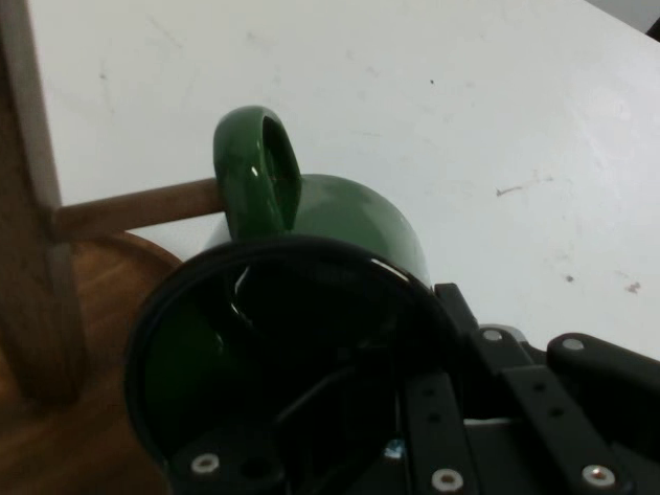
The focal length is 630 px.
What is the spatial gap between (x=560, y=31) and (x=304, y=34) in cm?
25.3

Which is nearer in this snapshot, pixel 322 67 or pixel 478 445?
pixel 478 445

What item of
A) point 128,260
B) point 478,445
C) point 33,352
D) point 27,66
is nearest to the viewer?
point 478,445

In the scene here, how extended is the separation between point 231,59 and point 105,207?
0.949 ft

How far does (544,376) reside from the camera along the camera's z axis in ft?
0.41

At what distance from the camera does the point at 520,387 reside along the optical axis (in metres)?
0.12

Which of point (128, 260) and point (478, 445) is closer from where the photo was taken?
point (478, 445)

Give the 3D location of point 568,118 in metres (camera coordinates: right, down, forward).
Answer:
(0.193, -0.104, 0.515)

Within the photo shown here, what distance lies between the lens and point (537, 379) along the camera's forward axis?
123 mm

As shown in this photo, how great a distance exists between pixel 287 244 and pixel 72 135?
0.27 metres

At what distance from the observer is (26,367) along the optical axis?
0.23 metres

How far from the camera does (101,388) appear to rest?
257mm

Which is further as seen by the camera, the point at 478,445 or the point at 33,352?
the point at 33,352

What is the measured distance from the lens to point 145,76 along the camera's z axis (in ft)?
1.35

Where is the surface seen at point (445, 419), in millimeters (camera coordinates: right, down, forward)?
(20, 31, 113)

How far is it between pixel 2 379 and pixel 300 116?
0.26 m

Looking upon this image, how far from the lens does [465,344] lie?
0.504 ft

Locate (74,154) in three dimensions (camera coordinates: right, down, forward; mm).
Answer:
(-147, -54, 366)

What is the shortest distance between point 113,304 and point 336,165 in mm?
191

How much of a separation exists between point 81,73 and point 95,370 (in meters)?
0.22

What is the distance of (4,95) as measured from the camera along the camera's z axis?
0.14 meters

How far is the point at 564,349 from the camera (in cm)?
14.5

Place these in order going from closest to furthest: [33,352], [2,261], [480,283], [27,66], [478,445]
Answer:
[478,445] → [27,66] → [2,261] → [33,352] → [480,283]
